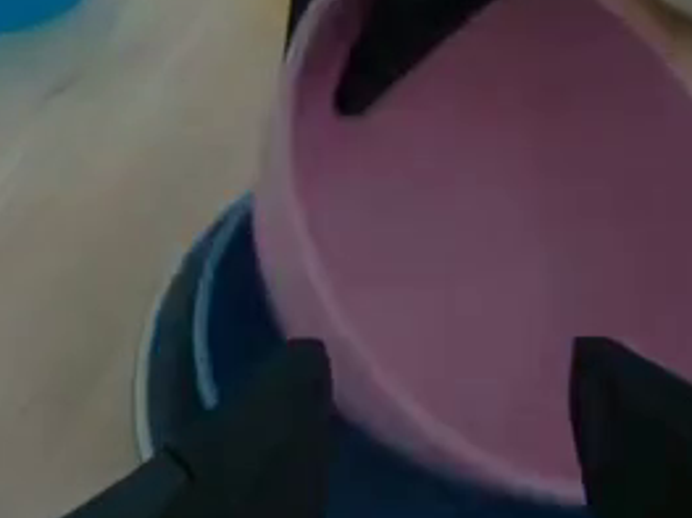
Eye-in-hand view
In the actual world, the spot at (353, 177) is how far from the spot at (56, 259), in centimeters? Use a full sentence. The real-world distance between the spot at (353, 177) and the spot at (56, 259) is approximately 15.4 centimeters.
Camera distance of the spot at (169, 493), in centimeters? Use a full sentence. The spot at (169, 493) lies at roughly 6.7 centimeters from the camera.
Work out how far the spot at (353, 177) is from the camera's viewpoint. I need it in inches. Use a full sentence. From where the picture was taken, the spot at (353, 177) is about 9.2 inches away.
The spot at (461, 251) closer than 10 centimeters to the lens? No.
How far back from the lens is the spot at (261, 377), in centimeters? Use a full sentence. The spot at (261, 377) sits 9.2 centimeters from the camera.
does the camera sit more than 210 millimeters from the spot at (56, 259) Yes.
